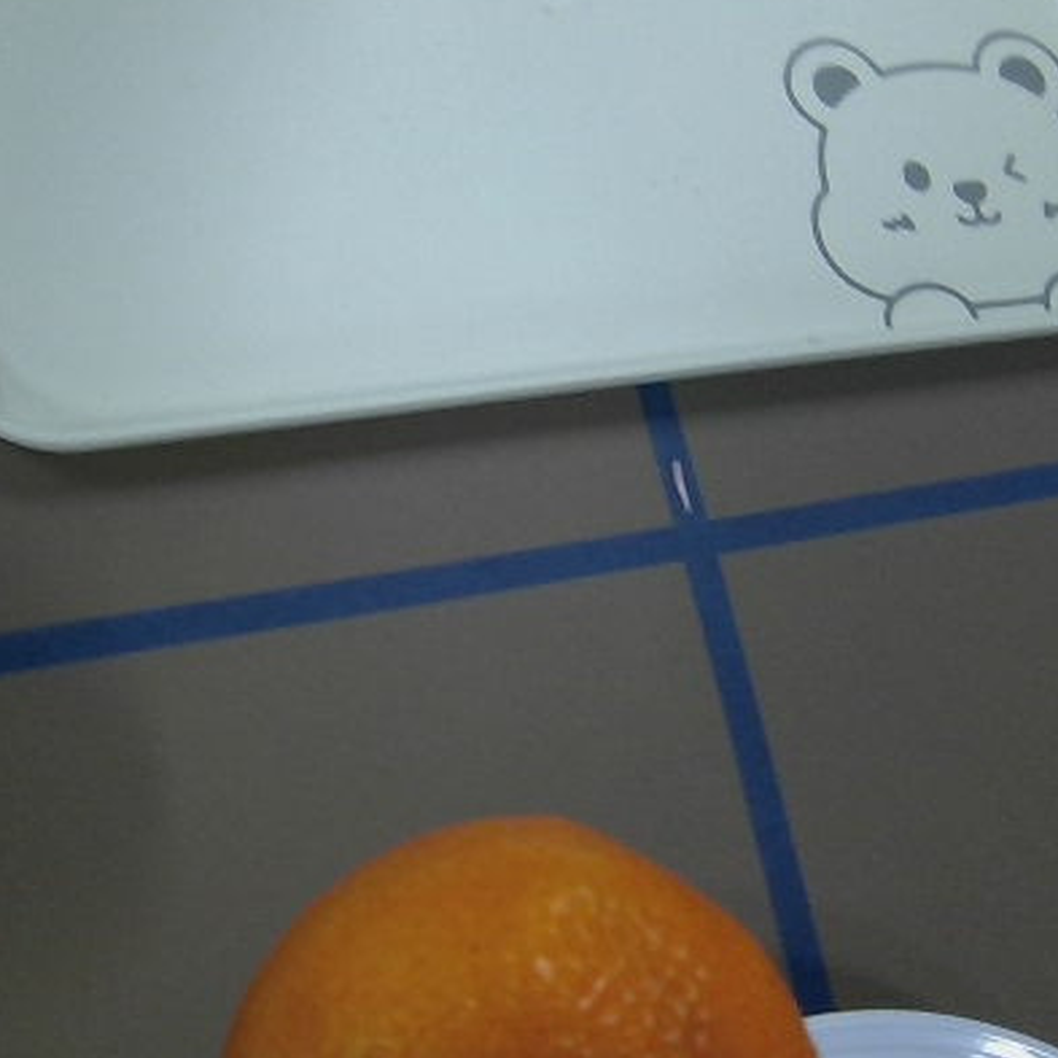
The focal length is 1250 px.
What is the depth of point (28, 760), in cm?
28.8
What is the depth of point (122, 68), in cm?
34.2
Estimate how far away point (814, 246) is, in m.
0.37
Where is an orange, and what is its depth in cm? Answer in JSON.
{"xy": [512, 1005], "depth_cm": 13.0}
